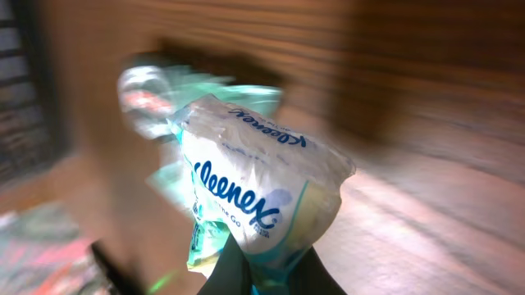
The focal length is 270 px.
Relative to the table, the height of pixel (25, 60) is 3.2 centimetres.
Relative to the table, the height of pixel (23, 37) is 2.6 centimetres.
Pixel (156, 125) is 2.6 centimetres above the table.
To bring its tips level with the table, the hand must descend 6.8 centimetres.
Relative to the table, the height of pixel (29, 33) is 1.8 centimetres.
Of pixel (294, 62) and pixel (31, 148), pixel (294, 62) is lower.
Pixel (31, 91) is 3.6 centimetres above the table.
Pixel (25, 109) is 5.0 centimetres above the table.
